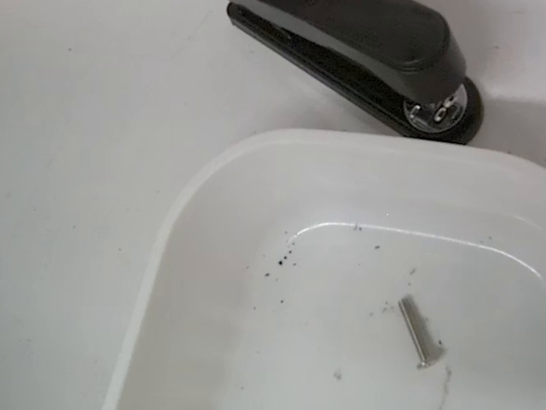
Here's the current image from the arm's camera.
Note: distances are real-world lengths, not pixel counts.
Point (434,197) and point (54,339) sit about 20.3 cm from each other.
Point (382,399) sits 22.5 cm from the camera.
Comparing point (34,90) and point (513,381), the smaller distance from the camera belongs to point (513,381).
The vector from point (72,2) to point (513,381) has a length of 32.7 cm.
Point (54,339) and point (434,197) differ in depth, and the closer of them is point (434,197).
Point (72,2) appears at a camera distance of 36.8 cm.
